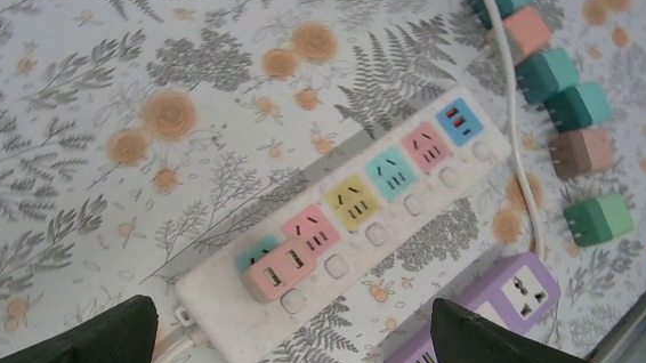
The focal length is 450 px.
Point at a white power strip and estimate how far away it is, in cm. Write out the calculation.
Pixel: (379, 198)
Edge pixels: (315, 184), (376, 263)
Apparent size = sqrt((376 - 315)^2 + (263 - 184)^2) = 100 px
Actual size ≈ 7.5 cm
Distance from the camera = focal length * actual size / apparent size = 450 * 7.5 / 100 = 33.8 cm
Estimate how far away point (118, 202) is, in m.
0.33
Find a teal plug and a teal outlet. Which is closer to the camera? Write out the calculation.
Teal plug: pixel (549, 72), depth ≈ 41.6 cm
Teal outlet: pixel (389, 171), depth ≈ 35.4 cm
Depths: 35.4 < 41.6
Closer to the camera: teal outlet
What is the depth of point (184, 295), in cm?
30.2
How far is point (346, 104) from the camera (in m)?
0.39
